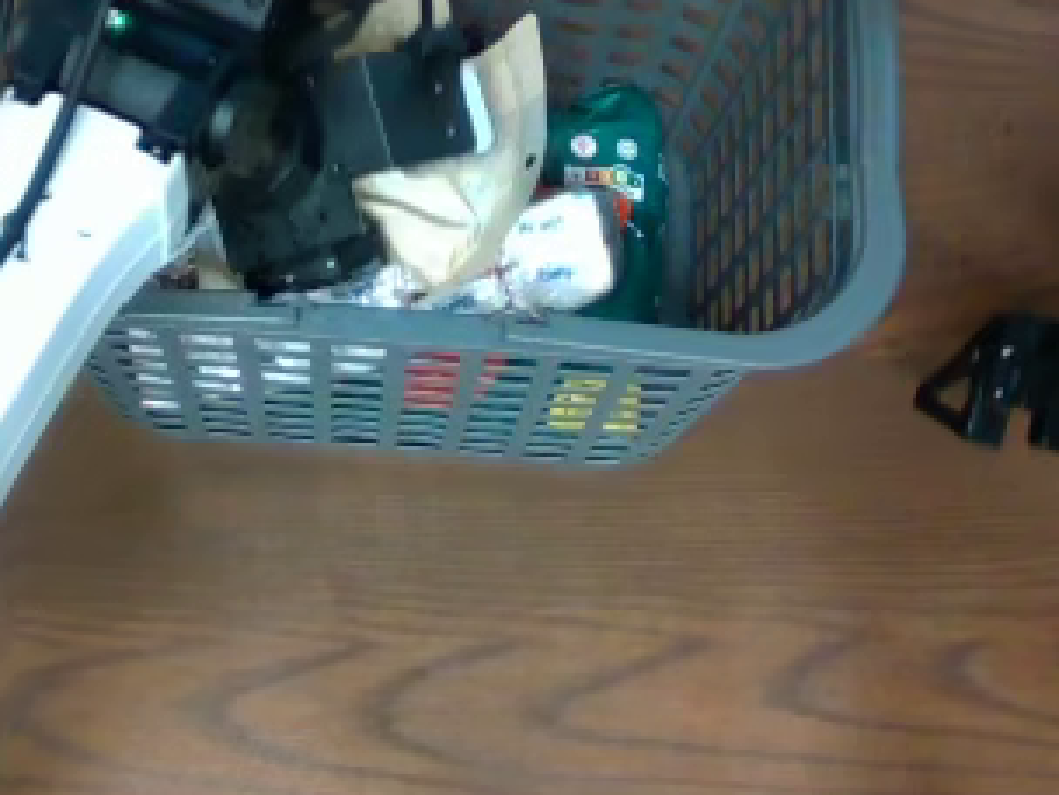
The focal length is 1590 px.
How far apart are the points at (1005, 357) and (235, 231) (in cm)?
37.5
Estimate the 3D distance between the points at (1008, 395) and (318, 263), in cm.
34.0
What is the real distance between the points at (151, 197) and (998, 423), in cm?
46.4
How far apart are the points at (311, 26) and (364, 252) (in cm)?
10.2
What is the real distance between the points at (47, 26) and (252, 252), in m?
0.197
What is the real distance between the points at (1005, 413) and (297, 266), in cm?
35.2
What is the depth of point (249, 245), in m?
0.713
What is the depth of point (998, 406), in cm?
77.3
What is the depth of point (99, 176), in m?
0.509
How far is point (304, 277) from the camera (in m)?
0.727
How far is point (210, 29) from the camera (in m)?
0.540
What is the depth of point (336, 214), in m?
0.700
